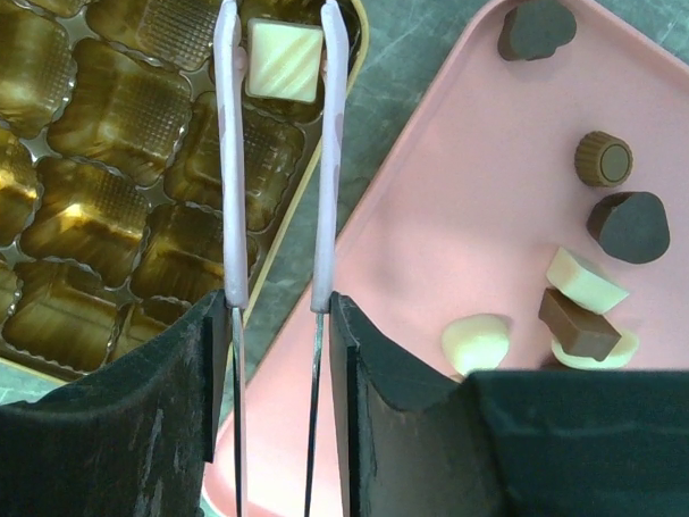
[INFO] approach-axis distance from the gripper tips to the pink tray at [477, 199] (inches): 3
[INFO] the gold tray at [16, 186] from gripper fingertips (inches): 6
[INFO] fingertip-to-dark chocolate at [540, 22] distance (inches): 6
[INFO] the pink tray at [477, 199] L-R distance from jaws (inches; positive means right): 3
